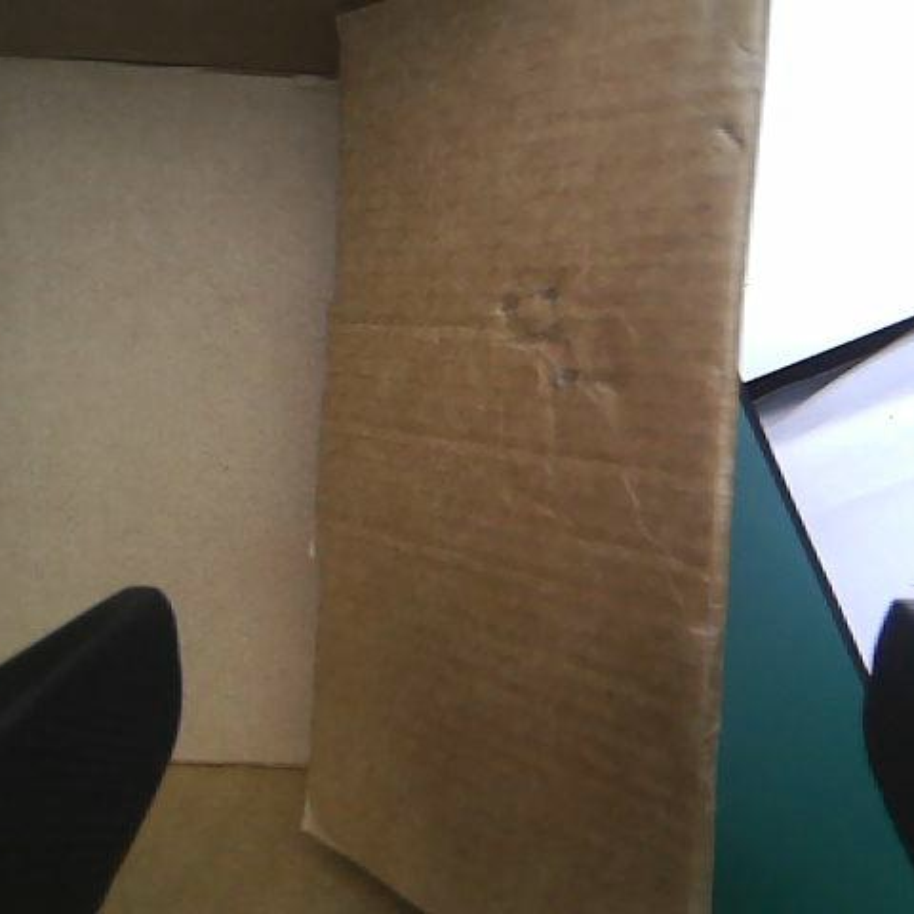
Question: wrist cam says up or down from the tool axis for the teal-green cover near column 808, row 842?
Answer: down

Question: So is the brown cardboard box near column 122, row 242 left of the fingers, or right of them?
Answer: left

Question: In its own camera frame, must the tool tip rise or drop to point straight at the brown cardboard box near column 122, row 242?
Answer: up

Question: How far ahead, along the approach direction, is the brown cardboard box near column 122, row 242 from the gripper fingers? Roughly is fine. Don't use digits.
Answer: fourteen centimetres

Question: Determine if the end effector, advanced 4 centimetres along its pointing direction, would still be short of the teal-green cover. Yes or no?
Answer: yes

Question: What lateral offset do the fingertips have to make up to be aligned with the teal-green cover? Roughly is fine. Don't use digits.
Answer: right: seven centimetres

